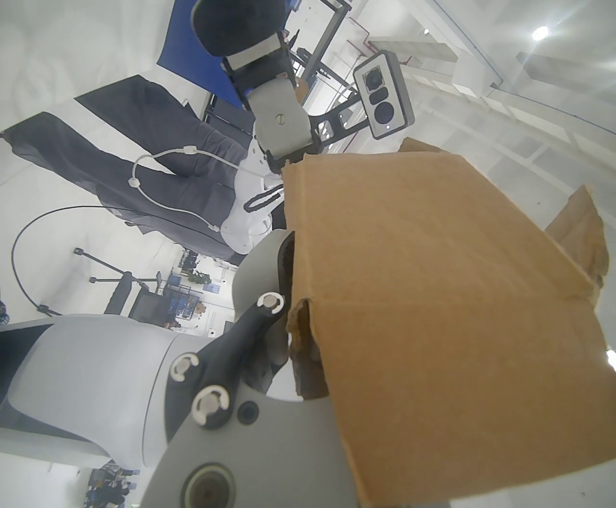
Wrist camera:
<question>Estimate how far from the lens point (x=331, y=250) is.</question>
<answer>7.5 cm</answer>
<question>Estimate how far from the lens point (x=514, y=187) is.</question>
<answer>416.8 cm</answer>
<question>Estimate how far from the lens point (x=186, y=15) is.</question>
<answer>39.8 cm</answer>
<question>Estimate how far from the lens point (x=57, y=371) is.</question>
<answer>30.9 cm</answer>
<question>Estimate how far from the lens point (x=452, y=369) is.</question>
<answer>5.4 cm</answer>
